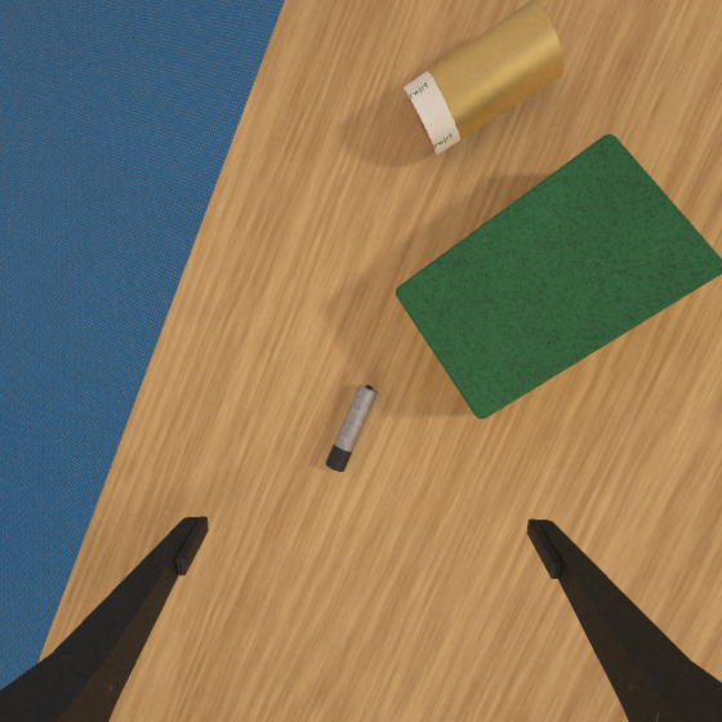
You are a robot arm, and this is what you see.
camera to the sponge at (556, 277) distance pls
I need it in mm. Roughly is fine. 182 mm.
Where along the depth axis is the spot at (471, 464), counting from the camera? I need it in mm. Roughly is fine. 225 mm.
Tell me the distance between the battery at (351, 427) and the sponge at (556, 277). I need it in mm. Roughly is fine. 114 mm.
